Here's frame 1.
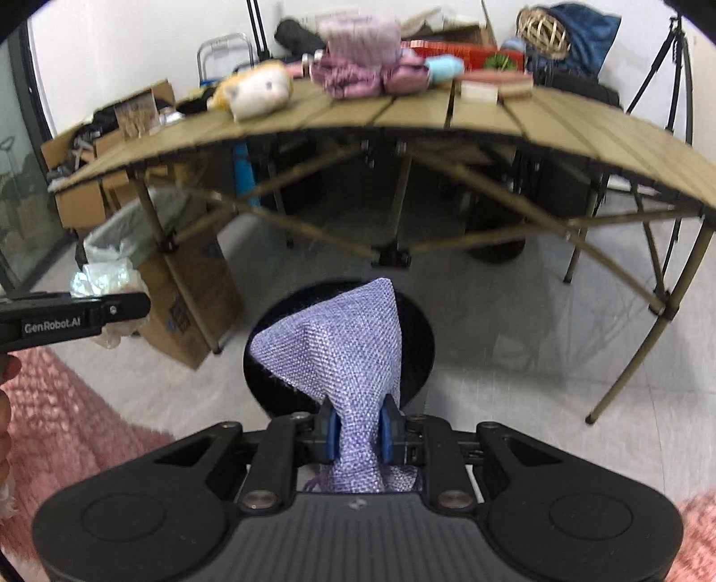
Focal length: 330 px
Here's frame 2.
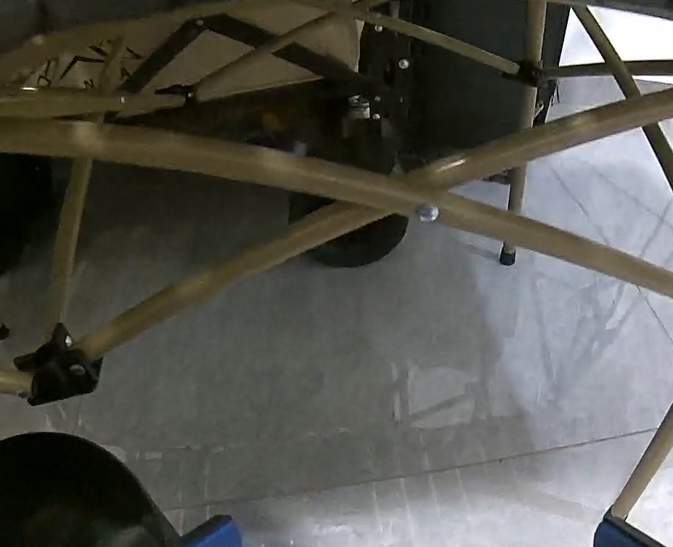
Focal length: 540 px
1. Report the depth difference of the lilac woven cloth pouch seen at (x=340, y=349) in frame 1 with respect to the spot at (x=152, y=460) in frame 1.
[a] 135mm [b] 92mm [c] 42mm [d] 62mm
d
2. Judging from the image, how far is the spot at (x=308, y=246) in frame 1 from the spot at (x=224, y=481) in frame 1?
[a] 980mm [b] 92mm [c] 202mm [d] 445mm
a
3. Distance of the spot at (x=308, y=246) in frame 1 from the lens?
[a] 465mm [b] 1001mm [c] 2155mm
b
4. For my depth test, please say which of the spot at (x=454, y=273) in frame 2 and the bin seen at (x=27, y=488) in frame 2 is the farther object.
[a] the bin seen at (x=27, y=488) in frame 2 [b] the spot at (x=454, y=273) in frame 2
b
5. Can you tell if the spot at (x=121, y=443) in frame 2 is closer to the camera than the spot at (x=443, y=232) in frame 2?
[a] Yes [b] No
a
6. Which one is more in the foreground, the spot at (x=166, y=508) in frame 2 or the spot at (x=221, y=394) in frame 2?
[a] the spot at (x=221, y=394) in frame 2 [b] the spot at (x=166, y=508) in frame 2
b
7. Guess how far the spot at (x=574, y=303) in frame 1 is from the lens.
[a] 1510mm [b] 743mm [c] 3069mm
b
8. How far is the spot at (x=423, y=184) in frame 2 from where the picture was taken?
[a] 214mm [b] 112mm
a
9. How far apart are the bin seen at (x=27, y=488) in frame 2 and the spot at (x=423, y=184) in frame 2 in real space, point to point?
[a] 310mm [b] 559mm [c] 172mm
a
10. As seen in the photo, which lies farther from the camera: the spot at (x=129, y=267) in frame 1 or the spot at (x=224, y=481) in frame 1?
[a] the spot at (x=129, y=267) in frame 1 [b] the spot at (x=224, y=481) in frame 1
a
